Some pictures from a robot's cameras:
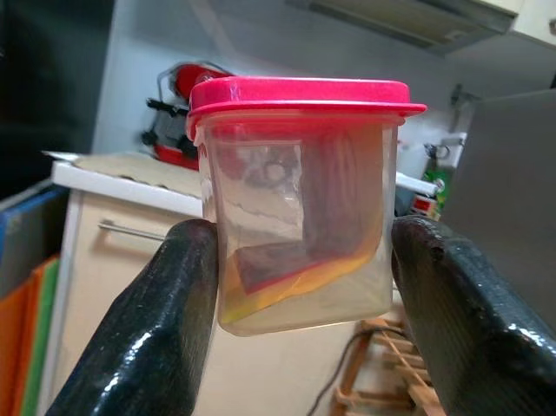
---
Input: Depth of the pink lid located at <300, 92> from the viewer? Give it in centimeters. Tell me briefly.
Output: Roughly 8.6 centimetres from the viewpoint.
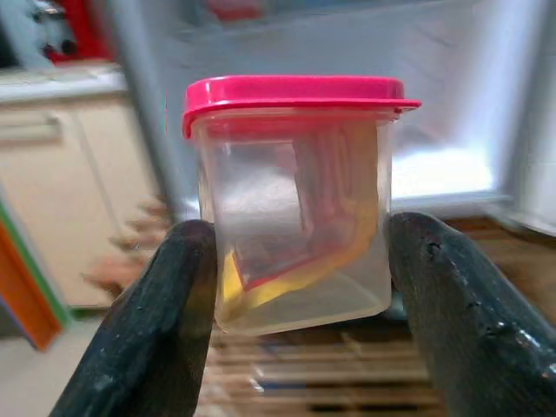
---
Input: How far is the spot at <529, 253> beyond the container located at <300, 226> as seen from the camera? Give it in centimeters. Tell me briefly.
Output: The spot at <529, 253> sits 28.4 centimetres further back.
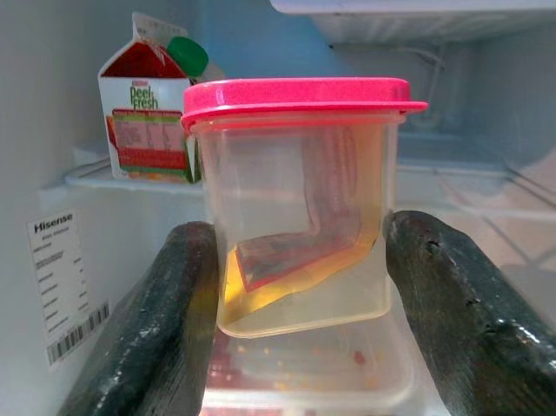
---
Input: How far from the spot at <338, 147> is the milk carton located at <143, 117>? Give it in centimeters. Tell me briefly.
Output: approx 18.3 centimetres
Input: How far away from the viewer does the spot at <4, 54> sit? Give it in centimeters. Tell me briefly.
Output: I'd say 21.3 centimetres.
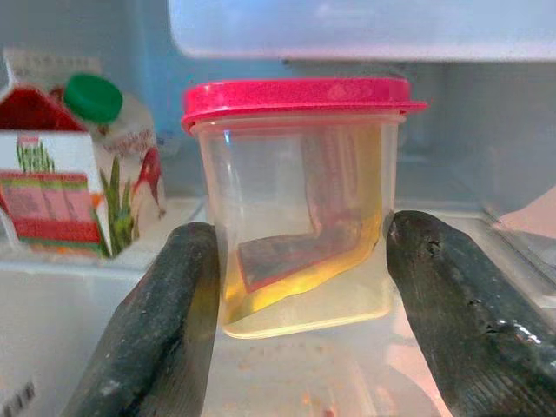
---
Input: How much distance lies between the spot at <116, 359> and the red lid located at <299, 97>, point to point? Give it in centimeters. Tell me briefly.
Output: I get 6.3 centimetres.
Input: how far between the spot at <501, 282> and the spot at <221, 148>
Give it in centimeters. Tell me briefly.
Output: My estimate is 6.7 centimetres.
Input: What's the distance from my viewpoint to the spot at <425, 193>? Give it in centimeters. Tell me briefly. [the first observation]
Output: I'd estimate 100.6 centimetres.
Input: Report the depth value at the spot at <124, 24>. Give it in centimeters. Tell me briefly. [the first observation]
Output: Roughly 104.9 centimetres.
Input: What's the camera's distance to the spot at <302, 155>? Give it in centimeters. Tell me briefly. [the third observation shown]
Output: I'd estimate 9.8 centimetres.
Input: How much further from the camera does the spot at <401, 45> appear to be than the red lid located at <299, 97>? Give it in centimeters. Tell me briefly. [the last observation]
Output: 2.4 centimetres behind.
